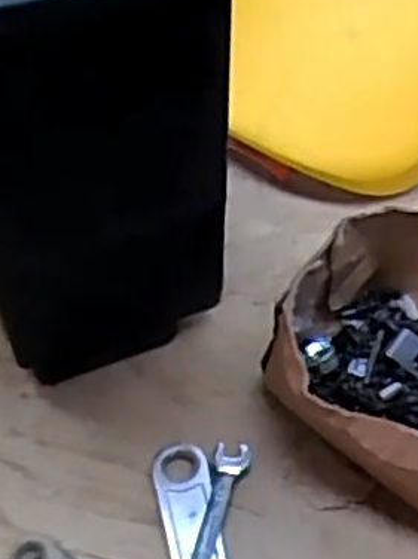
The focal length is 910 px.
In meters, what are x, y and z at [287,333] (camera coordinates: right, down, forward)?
(0.051, 0.036, 0.595)

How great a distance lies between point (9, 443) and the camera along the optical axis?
25.39 inches

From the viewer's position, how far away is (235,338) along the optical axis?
2.300ft

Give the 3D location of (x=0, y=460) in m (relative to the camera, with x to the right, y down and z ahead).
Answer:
(-0.147, 0.127, 0.638)

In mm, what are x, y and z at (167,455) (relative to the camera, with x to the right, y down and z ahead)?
(-29, 122, 628)

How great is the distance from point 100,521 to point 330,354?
0.204 meters

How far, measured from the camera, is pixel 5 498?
0.618 m

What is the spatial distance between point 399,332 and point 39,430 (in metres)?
0.271

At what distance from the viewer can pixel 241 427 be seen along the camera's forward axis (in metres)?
0.644

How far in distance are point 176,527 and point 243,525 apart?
0.044 m

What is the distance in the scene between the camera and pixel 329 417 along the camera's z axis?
1.809 ft

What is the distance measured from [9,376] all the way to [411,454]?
0.305m

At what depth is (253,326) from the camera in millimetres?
714

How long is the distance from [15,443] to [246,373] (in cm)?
17.5

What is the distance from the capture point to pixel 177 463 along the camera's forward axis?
0.627 meters

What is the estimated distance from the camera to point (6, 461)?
63.7cm

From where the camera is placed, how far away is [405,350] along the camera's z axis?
2.168 ft

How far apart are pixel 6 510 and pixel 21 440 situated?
0.053m
